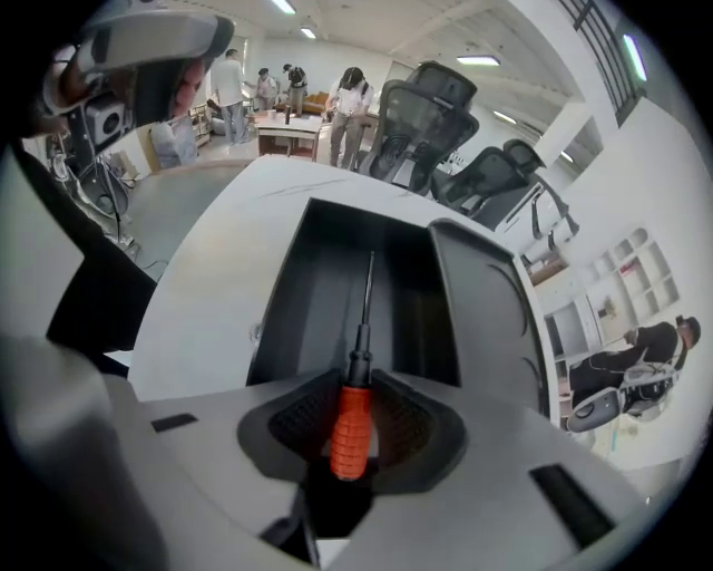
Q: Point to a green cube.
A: I can't answer that: there isn't a green cube in the photo.
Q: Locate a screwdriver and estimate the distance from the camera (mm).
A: <349, 427>, 87 millimeters
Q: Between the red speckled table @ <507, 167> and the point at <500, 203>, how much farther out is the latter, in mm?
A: I don't see any red speckled table in this image.
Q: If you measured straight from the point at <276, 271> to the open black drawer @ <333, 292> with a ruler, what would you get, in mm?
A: Straight line: 64 millimeters.
